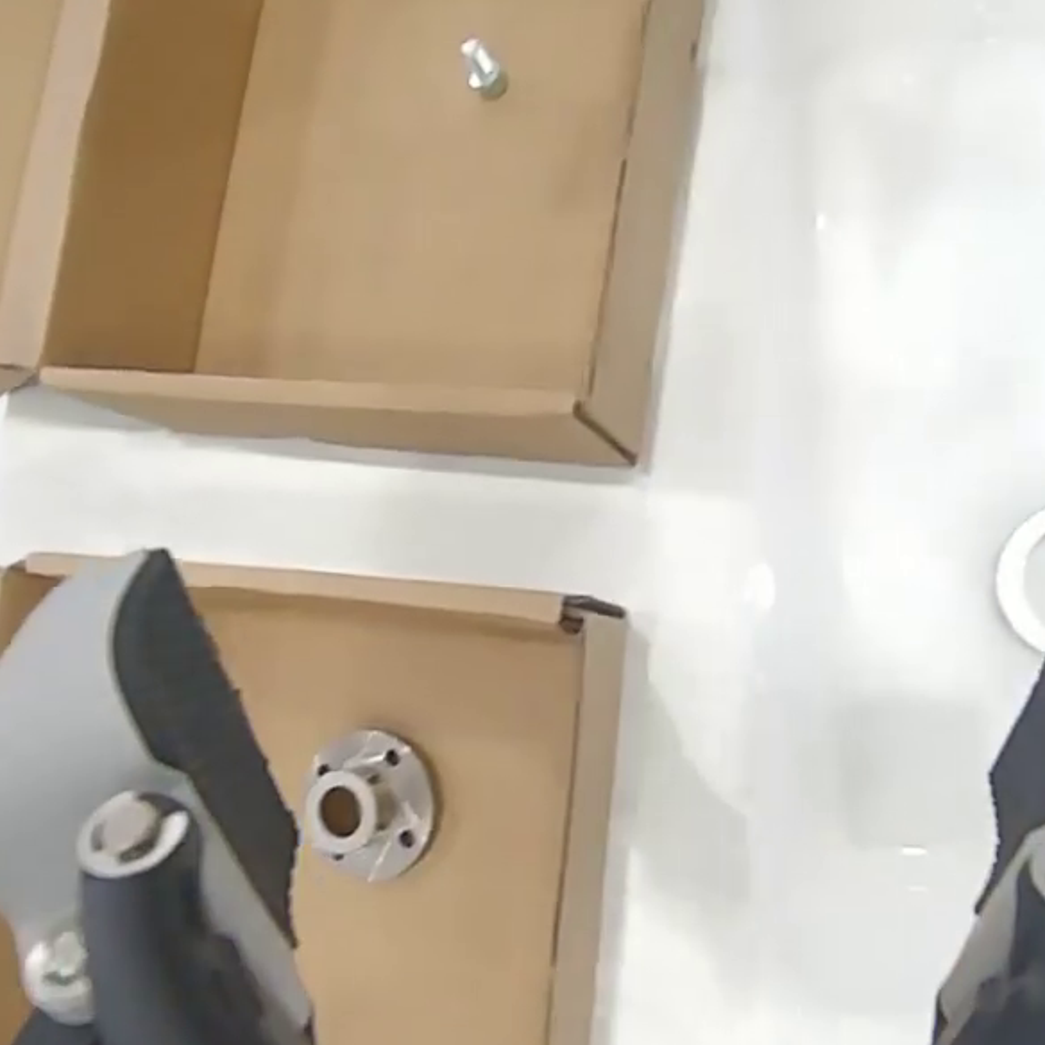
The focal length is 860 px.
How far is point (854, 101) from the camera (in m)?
0.296
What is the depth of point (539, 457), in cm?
30.6
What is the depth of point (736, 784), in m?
0.287
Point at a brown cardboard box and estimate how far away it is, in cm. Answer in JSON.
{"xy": [215, 176], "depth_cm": 35.8}
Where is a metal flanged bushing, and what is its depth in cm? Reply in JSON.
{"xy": [365, 813], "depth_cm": 29.9}
